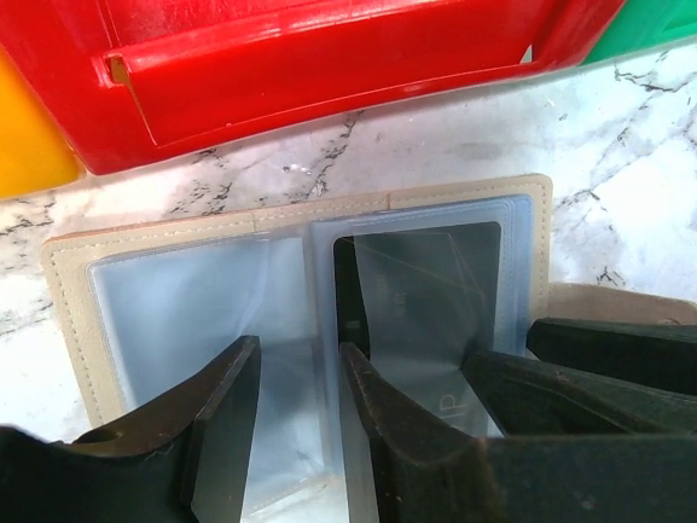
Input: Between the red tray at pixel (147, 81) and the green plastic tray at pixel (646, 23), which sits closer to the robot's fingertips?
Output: the red tray
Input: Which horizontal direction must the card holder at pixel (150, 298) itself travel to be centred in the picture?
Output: right
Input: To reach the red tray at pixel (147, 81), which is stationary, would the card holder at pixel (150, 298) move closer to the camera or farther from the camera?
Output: closer
